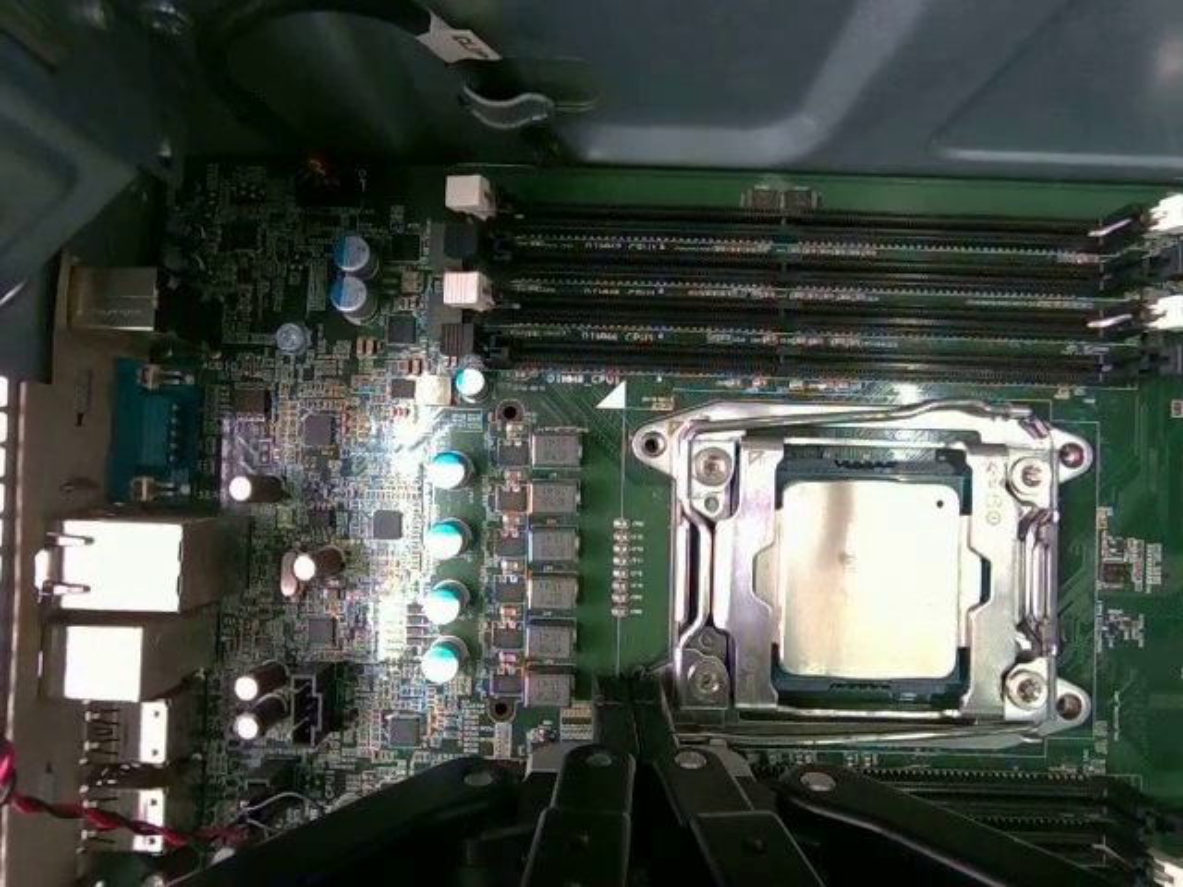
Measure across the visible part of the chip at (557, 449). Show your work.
Real size ≈ 1.1 cm
Opposite edges: (531, 449), (581, 449)
Size in the image = 581 − 531 = 50 px
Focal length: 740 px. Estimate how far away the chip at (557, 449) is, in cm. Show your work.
Distance from the camera = focal length × real size ÷ size in the image = 740 × 1.1 ÷ 50 = 16.3 cm
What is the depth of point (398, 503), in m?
0.164
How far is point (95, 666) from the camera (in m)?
0.136
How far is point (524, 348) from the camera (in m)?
0.163
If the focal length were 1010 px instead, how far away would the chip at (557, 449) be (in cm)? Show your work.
Distance from the camera = focal length × real size ÷ size in the image = 1010 × 1.1 ÷ 50 = 22.2 cm
